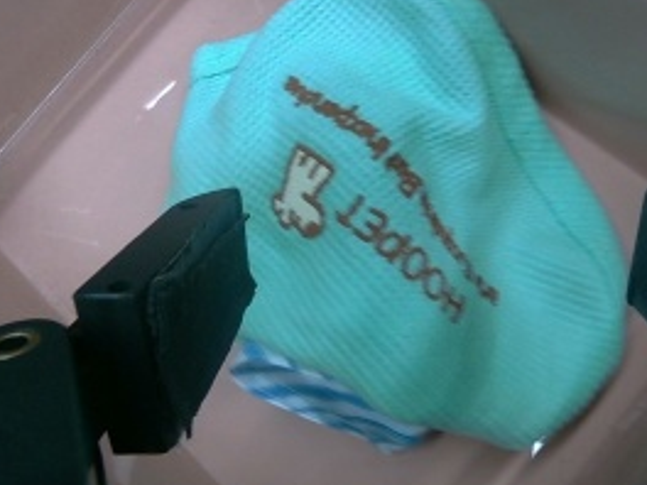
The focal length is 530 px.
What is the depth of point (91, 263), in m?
0.203
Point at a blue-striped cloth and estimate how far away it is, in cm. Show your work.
Pixel: (300, 390)
Opposite edges: (236, 361), (417, 443)
Size in the image = √((417 - 236)² + (443 - 361)²) = 199 px
True size ≈ 6.1 cm
Distance = focal length × true size / size in the image = 530 × 6.1 / 199 = 16.2 cm
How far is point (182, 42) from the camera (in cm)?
21.6
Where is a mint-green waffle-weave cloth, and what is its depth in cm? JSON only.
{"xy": [435, 258], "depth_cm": 14.3}
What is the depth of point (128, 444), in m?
0.072
